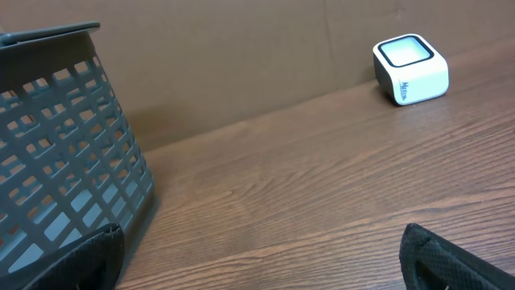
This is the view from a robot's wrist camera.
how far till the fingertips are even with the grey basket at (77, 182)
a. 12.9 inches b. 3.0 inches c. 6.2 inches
c
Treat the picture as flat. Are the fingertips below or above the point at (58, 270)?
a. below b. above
b
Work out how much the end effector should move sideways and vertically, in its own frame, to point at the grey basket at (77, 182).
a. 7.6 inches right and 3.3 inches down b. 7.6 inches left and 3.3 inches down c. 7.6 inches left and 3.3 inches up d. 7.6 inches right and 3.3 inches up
b
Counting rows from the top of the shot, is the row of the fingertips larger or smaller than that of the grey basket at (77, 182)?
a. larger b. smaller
a
